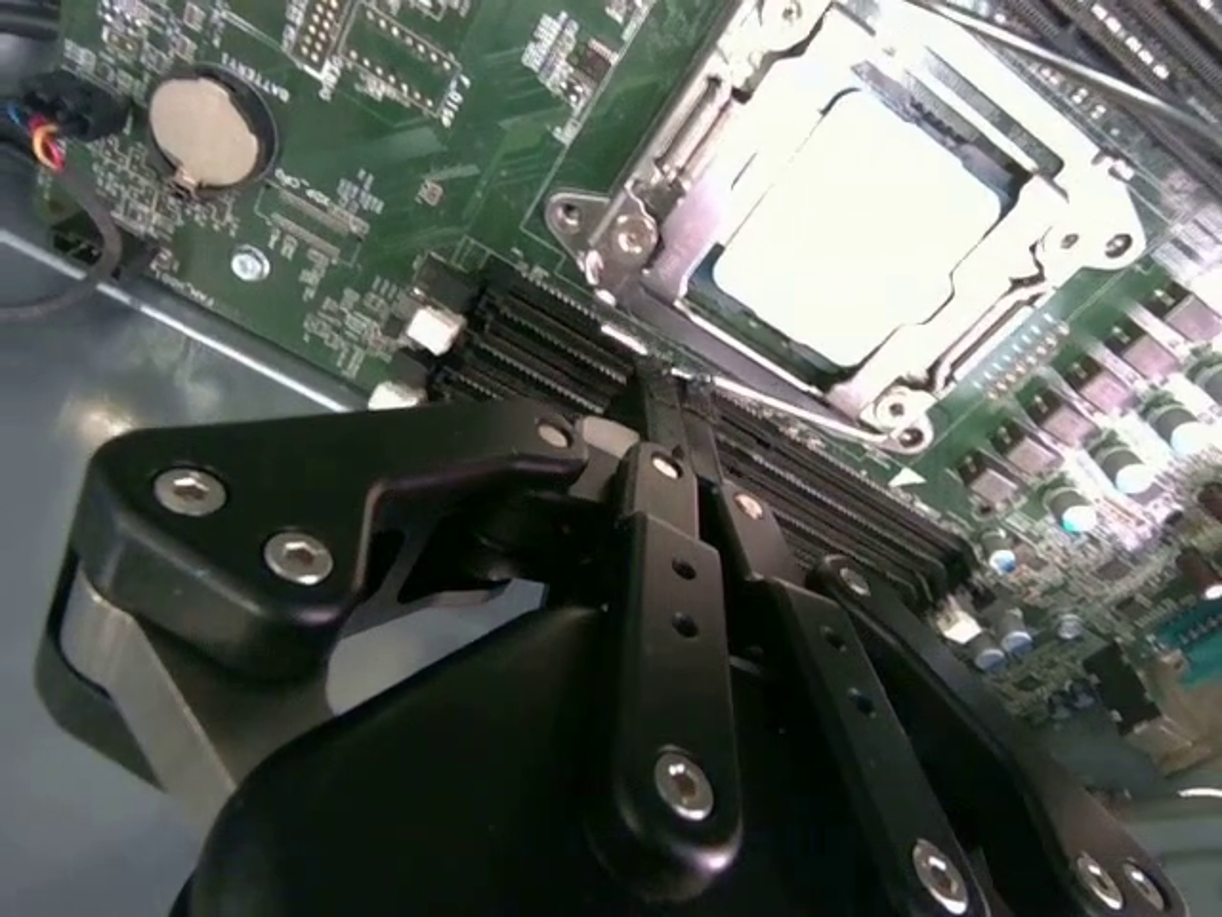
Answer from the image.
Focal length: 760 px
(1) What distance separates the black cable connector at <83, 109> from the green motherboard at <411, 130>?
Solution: 0.058 meters
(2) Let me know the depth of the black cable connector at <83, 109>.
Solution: 0.135 meters
